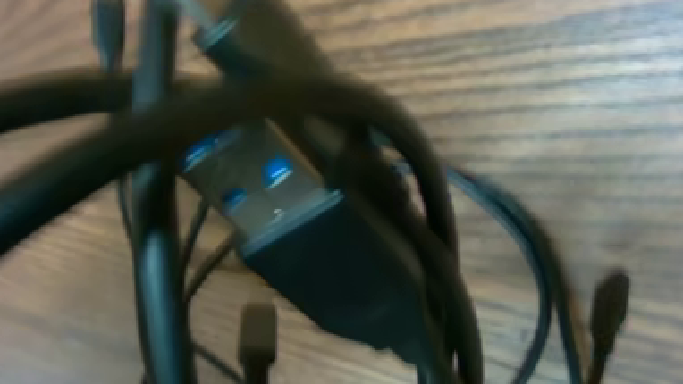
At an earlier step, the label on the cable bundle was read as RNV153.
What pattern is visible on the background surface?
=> Streaky wood grain
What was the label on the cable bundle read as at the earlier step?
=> The label on the cable bundle was read as RNV153.
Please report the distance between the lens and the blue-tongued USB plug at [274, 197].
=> 8.0 cm
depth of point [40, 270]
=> 34.8 cm
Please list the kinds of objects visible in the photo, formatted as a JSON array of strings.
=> ["USB plug", "black cables", "small dark cable ends", "wooden surface"]
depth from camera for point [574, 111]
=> 21.3 cm
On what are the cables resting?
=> On a wooden surface
